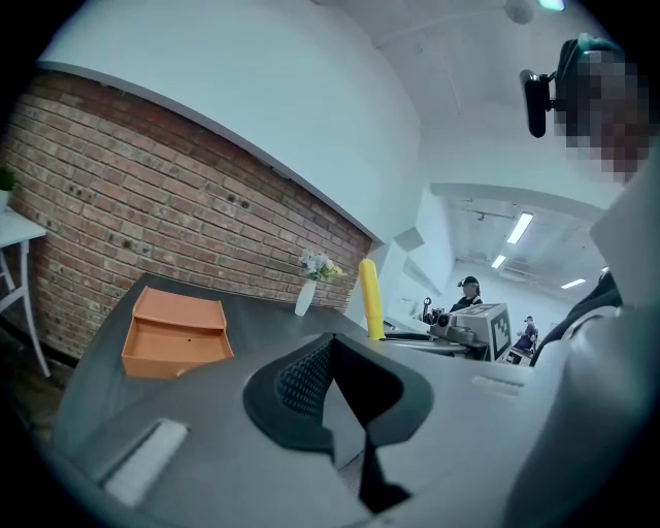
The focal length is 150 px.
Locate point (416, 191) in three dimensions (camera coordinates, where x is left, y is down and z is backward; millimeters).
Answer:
(-751, -630, -1206)

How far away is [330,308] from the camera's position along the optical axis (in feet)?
3.923

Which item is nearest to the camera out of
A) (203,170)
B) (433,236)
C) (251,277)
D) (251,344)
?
(251,344)

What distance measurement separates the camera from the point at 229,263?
2.253 feet

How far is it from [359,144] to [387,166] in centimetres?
34.1

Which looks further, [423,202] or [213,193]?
[423,202]

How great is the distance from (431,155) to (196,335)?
7.034 feet

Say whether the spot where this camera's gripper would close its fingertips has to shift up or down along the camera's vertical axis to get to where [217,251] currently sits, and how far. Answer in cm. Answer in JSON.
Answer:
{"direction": "up", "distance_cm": 10.7}

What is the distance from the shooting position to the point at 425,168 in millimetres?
1289

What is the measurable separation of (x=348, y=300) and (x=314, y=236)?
710 mm

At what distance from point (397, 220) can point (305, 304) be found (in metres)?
1.028

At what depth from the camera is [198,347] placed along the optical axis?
0.305 meters

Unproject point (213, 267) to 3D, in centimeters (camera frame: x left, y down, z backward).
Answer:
(55.7, 2.4, -64.1)

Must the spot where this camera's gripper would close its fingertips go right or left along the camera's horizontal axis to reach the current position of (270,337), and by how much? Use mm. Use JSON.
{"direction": "left", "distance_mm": 231}

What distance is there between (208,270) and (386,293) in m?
1.377

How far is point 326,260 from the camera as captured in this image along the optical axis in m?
0.810

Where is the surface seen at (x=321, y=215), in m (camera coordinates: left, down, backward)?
(0.062, -0.306, -0.976)

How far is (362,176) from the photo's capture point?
0.929 metres

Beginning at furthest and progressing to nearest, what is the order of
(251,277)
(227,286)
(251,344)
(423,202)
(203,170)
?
(423,202)
(251,277)
(227,286)
(203,170)
(251,344)

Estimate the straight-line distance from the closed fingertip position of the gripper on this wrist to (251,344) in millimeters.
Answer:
470

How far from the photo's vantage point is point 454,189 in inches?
45.49

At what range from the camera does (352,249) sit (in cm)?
125.5

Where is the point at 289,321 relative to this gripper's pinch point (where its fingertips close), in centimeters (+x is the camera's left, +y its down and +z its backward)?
(21.1, 23.4, -60.9)

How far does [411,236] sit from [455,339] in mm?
1302

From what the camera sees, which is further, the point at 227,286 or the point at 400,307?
the point at 400,307

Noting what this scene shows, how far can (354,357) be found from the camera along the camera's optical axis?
0.084 m

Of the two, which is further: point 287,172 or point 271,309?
point 271,309
